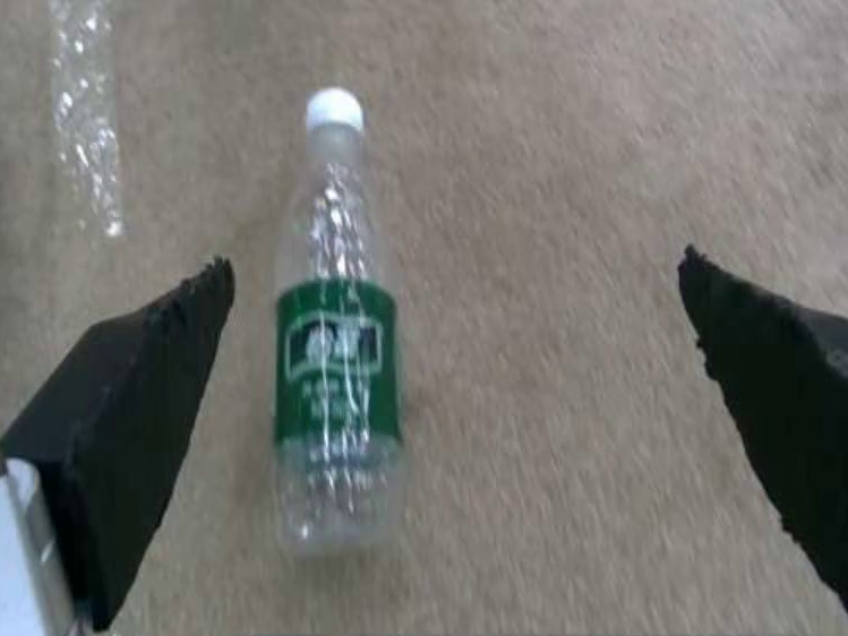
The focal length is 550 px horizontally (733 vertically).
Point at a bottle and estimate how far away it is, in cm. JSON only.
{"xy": [341, 465], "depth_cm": 23.2}
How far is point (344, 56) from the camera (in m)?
0.365
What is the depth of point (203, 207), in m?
0.334
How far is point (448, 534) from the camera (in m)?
0.271
